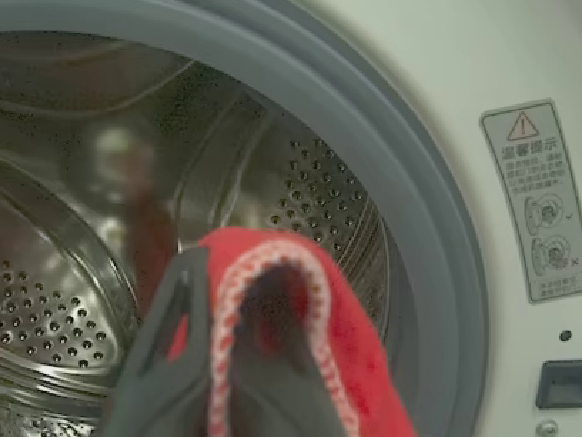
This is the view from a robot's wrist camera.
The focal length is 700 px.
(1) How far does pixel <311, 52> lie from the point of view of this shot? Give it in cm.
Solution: 24 cm
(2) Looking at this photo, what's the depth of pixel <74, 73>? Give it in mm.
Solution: 562 mm
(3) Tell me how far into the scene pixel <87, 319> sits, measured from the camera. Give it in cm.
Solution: 65 cm
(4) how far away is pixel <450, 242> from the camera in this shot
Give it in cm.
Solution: 27 cm
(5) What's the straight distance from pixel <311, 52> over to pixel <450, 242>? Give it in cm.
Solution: 9 cm
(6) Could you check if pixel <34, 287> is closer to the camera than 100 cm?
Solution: yes
